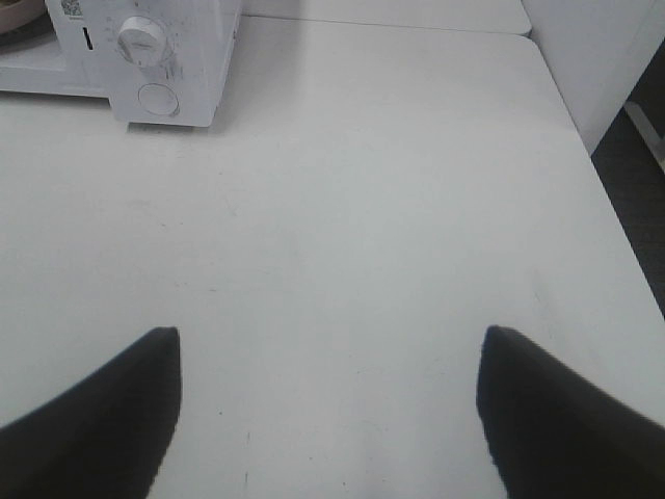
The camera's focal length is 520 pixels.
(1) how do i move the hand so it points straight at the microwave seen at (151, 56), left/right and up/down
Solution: 5.6 in to the left, then 2.0 in up
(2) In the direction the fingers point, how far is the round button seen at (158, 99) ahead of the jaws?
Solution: 15.5 in
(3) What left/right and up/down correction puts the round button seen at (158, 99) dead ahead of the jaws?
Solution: 6.0 in to the left, then 0.5 in up
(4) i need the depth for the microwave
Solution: 16.9 in
